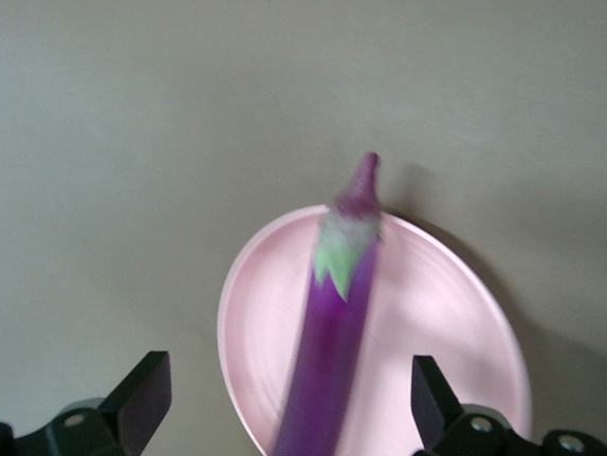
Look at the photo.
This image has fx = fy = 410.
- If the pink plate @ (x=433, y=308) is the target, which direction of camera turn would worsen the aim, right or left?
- left
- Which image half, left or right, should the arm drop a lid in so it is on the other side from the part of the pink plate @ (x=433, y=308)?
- left
